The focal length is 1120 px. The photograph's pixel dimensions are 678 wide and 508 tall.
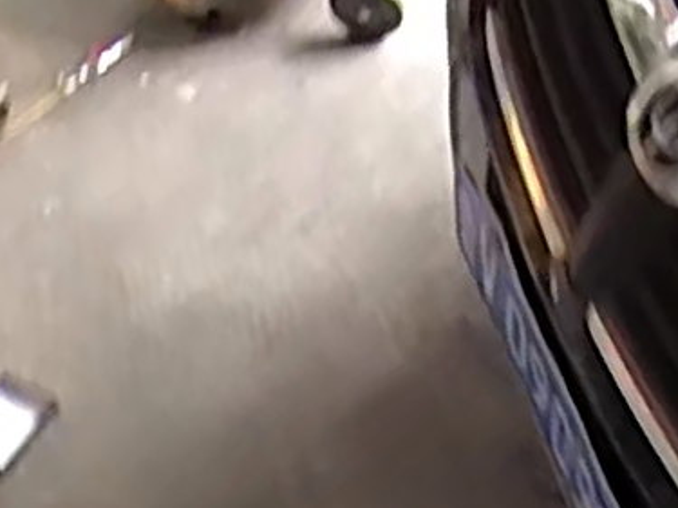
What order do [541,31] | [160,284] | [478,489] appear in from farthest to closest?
[160,284]
[478,489]
[541,31]

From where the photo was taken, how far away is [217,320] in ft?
5.802

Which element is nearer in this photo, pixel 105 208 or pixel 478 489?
pixel 478 489

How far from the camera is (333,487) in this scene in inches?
61.52

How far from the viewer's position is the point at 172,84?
2.013 m

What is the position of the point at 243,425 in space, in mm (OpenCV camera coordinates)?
(-131, 247, 1648)

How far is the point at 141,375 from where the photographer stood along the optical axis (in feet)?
5.694

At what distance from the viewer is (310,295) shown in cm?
176.1

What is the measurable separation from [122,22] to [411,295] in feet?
2.682

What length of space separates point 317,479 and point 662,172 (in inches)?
37.32

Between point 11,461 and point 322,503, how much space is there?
0.440 metres

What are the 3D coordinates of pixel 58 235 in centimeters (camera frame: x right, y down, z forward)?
(-42.6, -2.3, 189.7)

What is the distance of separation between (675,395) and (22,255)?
4.446 feet

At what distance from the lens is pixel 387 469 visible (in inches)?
61.53

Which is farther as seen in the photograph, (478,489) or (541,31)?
(478,489)

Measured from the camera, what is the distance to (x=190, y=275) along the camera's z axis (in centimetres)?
183.0

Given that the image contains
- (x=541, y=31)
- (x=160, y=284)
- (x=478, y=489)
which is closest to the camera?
(x=541, y=31)

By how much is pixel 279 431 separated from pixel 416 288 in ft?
0.973

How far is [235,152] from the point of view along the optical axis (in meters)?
1.934

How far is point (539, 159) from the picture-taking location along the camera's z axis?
905 mm

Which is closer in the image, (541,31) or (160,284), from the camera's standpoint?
(541,31)

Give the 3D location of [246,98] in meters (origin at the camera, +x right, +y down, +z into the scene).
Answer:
(-0.143, -0.255, 1.967)

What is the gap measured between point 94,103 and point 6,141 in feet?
0.524
